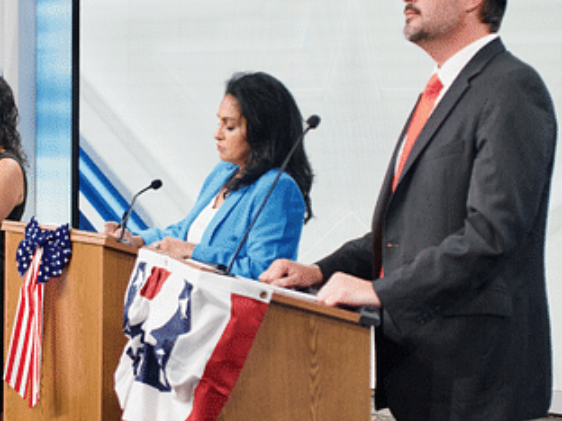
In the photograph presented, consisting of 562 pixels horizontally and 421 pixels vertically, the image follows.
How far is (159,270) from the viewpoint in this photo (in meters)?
2.29

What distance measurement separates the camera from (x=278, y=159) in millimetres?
3260

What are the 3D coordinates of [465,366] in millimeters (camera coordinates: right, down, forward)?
(343, 293, 2194)

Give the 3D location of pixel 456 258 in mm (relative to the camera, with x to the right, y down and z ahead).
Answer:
(318, 88, 2138)

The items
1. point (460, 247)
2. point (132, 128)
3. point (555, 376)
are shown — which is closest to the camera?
point (460, 247)

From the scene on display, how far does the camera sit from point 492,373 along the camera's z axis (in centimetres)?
219

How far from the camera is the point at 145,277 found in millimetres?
2312

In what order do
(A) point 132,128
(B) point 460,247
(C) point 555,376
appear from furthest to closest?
(A) point 132,128
(C) point 555,376
(B) point 460,247

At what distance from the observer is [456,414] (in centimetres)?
218

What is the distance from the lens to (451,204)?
2.23m

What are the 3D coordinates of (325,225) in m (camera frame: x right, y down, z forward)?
(0.18, 0.06, 4.79)

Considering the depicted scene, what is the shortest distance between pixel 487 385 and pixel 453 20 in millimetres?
711

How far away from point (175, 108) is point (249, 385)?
123 inches

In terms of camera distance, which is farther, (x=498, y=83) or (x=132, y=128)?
(x=132, y=128)

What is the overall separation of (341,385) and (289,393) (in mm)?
107

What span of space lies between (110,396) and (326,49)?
2.31 meters

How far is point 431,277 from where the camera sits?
84.7 inches

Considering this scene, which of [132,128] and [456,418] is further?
[132,128]

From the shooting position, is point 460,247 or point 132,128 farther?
point 132,128

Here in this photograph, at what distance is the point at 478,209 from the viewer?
216 centimetres

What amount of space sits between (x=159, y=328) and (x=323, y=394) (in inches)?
13.3

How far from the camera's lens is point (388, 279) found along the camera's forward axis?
2.18 m

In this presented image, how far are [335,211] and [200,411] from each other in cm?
274
